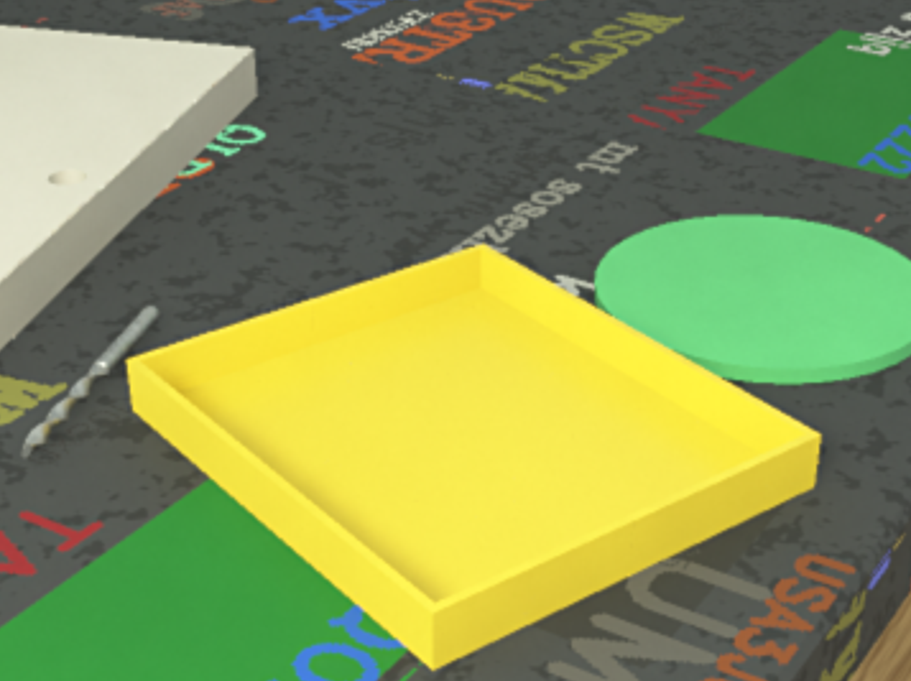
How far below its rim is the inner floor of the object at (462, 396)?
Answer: 0.01 m
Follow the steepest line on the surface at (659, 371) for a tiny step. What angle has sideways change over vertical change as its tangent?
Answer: 1°
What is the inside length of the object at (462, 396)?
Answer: 0.11 m
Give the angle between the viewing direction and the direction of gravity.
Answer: 62°
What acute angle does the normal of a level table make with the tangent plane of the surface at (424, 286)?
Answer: 0°
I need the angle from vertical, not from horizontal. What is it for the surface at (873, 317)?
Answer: 90°
